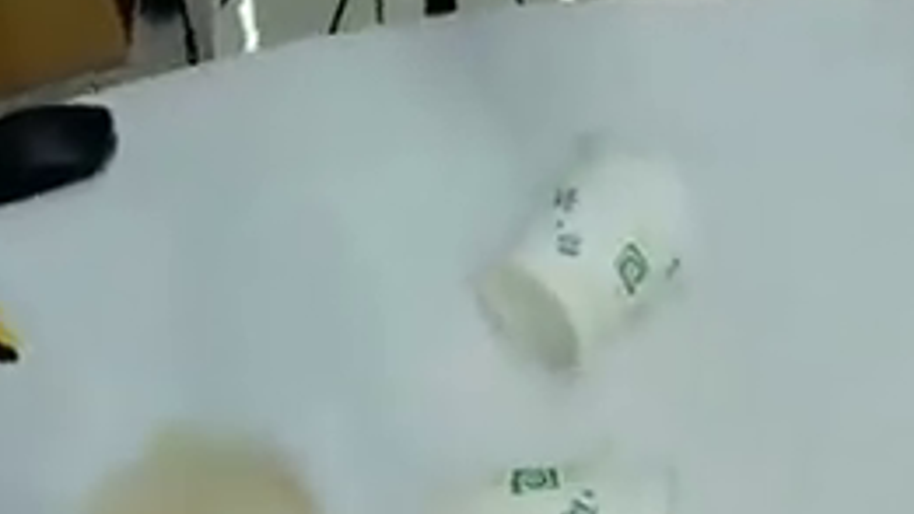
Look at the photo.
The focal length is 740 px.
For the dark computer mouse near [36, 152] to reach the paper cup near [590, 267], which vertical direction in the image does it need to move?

down

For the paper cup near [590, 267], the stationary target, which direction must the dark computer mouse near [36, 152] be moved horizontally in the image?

right

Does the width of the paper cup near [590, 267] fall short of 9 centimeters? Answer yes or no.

yes

